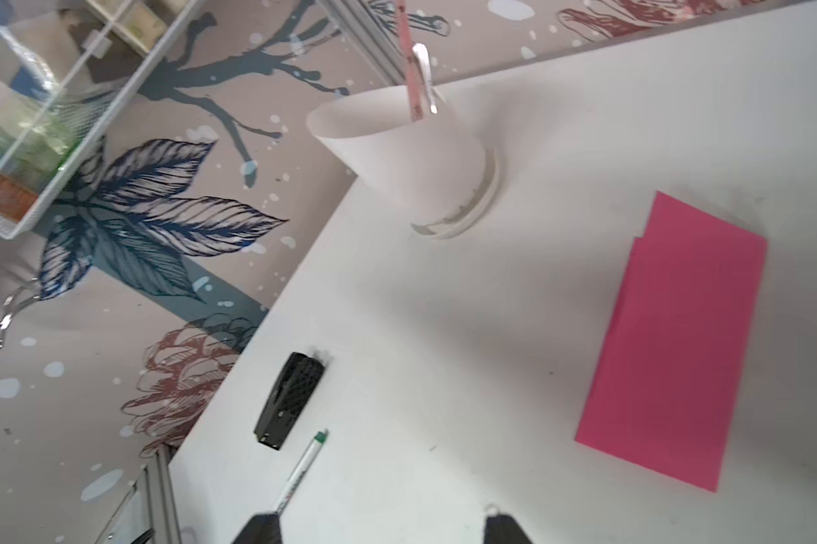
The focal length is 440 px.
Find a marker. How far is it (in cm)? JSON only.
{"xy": [319, 439], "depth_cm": 45.9}
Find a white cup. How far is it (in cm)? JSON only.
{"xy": [424, 163], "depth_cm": 41.7}
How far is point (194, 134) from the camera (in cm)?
69.3
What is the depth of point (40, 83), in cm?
50.8
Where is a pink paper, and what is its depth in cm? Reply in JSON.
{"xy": [657, 414], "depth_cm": 24.8}
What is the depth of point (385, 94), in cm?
48.4
